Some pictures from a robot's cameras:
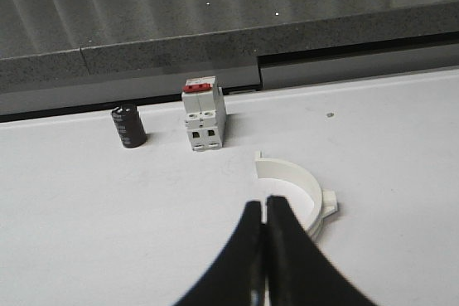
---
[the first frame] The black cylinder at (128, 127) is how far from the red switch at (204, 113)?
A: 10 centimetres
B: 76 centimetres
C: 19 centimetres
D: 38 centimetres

A

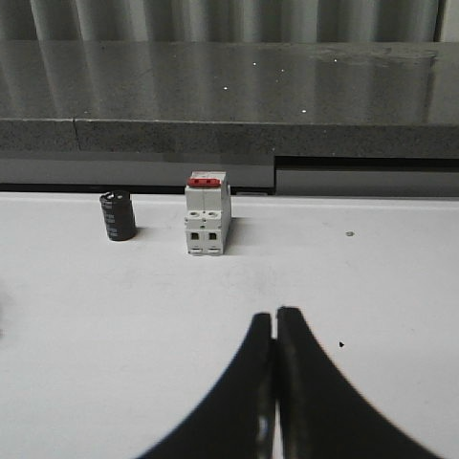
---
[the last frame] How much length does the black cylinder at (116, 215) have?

5 centimetres

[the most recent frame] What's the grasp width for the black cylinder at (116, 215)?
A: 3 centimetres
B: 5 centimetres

A

